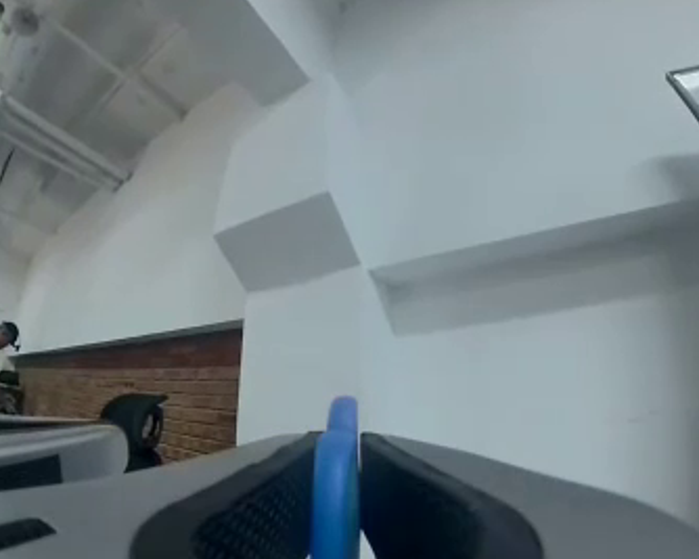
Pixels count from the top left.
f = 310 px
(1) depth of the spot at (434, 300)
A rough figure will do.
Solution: 87 cm
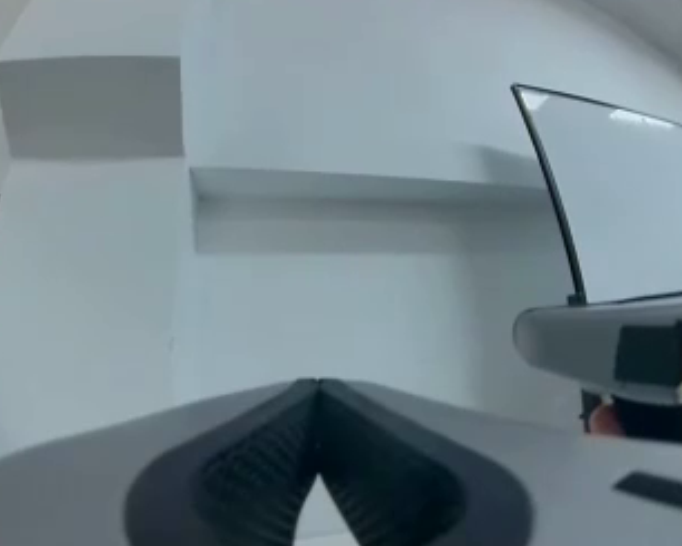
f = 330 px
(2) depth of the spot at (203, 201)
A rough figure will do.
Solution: 79 cm
